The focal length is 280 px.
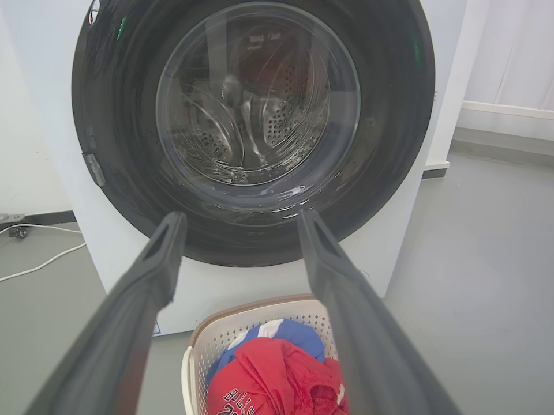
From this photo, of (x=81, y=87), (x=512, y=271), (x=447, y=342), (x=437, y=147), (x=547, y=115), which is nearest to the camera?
(x=81, y=87)

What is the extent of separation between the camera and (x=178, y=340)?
63.0 cm

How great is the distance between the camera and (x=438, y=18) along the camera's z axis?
399 mm

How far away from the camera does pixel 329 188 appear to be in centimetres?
48.8

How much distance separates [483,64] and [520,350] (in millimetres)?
1617

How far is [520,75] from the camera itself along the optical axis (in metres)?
1.54

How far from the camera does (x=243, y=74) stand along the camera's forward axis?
41.2 cm

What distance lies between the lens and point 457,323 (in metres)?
0.70

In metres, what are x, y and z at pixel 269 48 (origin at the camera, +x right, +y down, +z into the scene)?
(-0.012, -0.224, 0.390)

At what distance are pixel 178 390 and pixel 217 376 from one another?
13.6 centimetres

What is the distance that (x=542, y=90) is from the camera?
1.50 m

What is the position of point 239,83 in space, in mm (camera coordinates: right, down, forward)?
(-58, -188, 421)

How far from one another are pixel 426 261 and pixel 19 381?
1.07 m

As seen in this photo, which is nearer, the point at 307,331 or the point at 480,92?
the point at 307,331

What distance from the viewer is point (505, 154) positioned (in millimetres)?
1563

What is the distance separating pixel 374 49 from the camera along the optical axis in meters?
0.38

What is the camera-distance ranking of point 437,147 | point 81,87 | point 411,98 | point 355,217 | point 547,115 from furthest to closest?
point 547,115 → point 437,147 → point 355,217 → point 411,98 → point 81,87

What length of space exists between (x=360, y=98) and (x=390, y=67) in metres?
0.05

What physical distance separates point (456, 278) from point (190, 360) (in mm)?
747

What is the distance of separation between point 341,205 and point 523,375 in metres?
0.53

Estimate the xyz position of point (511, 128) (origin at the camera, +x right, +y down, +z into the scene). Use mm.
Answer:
(1355, -461, 1689)

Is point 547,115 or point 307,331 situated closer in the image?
point 307,331
